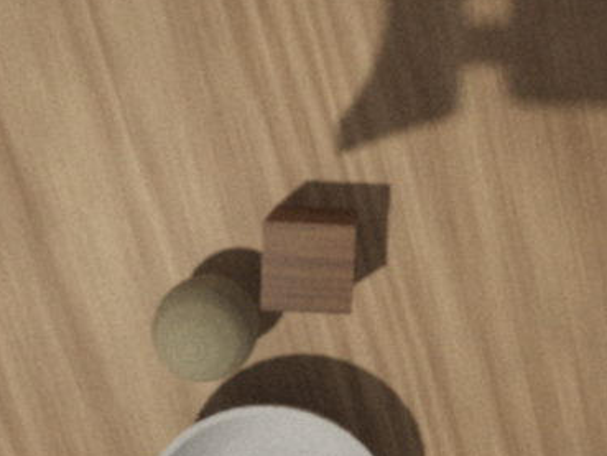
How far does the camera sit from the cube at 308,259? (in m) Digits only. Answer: 0.204
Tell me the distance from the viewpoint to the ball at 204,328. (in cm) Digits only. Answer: 20.8
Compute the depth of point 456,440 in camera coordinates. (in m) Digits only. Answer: 0.249
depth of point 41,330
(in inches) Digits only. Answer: 10.1
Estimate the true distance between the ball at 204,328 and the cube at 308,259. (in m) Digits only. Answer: 0.043
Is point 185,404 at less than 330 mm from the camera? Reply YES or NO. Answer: YES.
